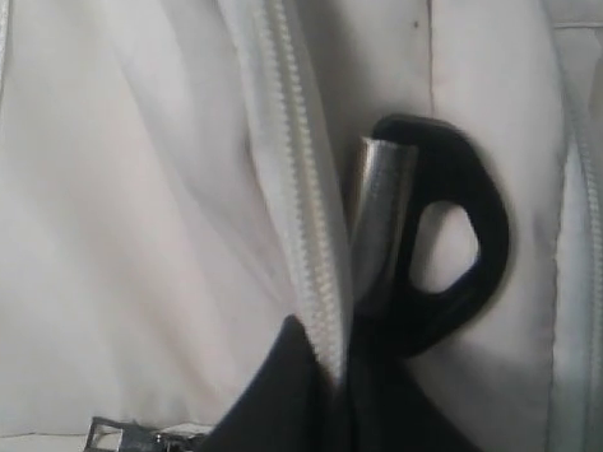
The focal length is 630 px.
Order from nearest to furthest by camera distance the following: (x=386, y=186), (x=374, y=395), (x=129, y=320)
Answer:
(x=374, y=395) < (x=386, y=186) < (x=129, y=320)

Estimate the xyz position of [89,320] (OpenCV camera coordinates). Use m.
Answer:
(-0.072, 0.032, 0.220)

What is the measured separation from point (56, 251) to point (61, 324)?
25 millimetres

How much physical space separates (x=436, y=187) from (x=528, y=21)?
0.04 meters

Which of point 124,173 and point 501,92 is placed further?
point 124,173

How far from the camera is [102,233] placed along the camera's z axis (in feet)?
0.73

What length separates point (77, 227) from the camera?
0.22 meters

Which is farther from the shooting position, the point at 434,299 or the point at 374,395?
the point at 434,299

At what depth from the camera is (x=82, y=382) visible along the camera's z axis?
0.22m

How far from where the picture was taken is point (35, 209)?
0.22 m

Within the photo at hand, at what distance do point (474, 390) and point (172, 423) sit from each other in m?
0.12

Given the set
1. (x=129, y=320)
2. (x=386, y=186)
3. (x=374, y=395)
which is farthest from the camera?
(x=129, y=320)

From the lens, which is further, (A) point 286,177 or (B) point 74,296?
(B) point 74,296

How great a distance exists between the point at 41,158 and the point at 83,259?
0.04m

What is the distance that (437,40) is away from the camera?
125 millimetres

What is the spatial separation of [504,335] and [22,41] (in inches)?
7.57

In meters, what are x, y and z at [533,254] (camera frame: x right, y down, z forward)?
(0.046, 0.006, 0.125)

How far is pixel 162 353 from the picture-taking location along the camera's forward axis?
216mm

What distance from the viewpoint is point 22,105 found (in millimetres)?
225

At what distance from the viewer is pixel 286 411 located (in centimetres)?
8.4

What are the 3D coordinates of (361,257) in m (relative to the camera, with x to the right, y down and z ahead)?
(0.011, 0.006, 0.120)

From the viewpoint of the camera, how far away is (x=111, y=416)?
21.9cm

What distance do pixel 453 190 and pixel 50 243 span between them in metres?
0.15
